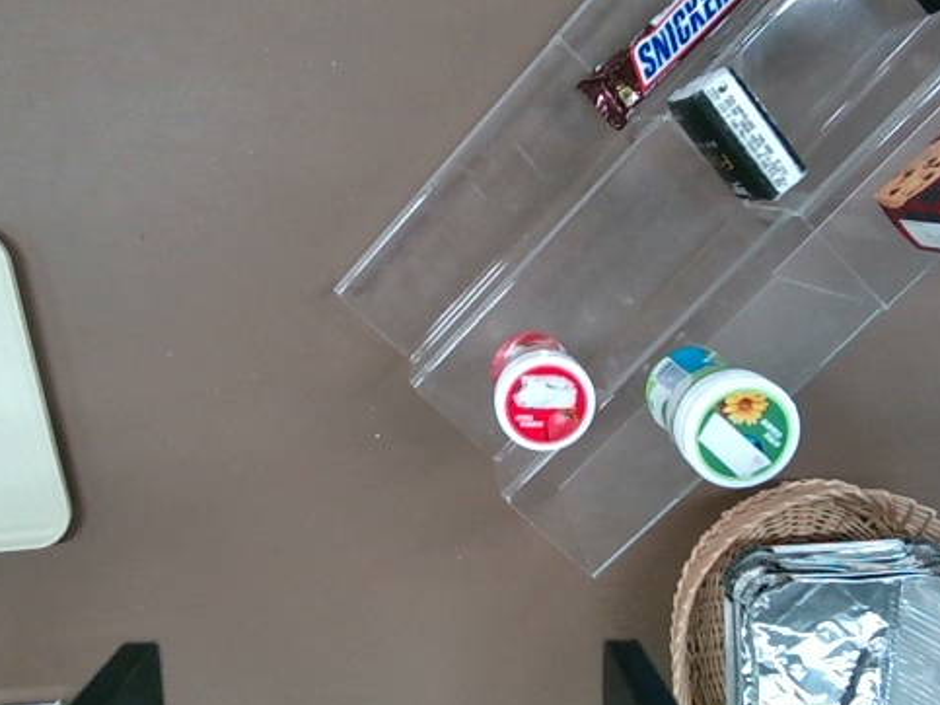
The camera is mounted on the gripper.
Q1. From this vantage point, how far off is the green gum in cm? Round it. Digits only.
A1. 35

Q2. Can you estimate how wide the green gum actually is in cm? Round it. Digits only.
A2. 5

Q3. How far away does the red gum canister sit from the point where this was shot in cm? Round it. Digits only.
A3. 41

